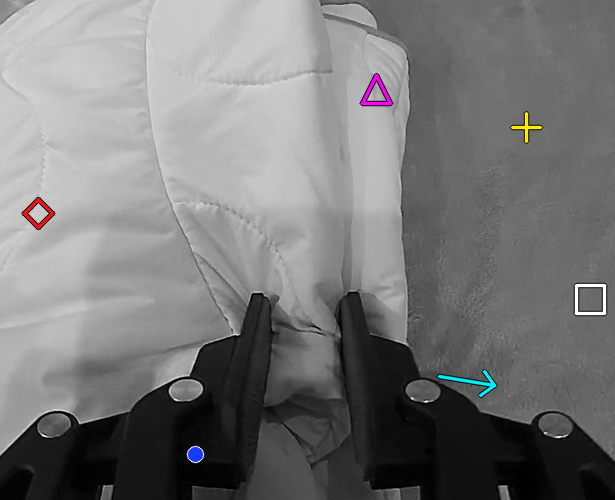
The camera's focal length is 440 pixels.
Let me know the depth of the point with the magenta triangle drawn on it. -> Roughly 13.1 cm.
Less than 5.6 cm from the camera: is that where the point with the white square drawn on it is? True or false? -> False.
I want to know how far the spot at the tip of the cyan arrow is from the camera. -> Roughly 12.9 cm.
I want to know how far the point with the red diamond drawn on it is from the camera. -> Roughly 10.7 cm.
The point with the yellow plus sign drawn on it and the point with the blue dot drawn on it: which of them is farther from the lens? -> The point with the yellow plus sign drawn on it.
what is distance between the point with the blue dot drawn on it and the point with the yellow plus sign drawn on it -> Roughly 16.4 cm.
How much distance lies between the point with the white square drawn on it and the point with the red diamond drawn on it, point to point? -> Roughly 17.6 cm.
